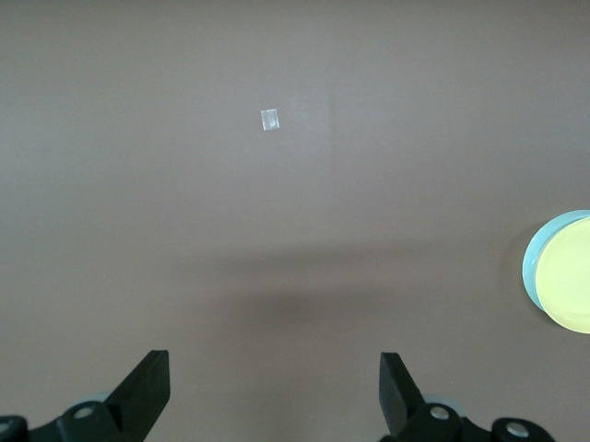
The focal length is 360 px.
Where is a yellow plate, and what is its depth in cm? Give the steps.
Location: (562, 275)
Edge pixels: (562, 229), (562, 325)
Apparent size = 325 − 229 = 96 px
Actual size ≈ 15.1 cm
Depth = focal length × actual size ÷ apparent size = 360 × 15.1 ÷ 96 = 56.6 cm
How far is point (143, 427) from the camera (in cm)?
12.6
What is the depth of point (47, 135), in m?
0.559
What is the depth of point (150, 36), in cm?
53.5
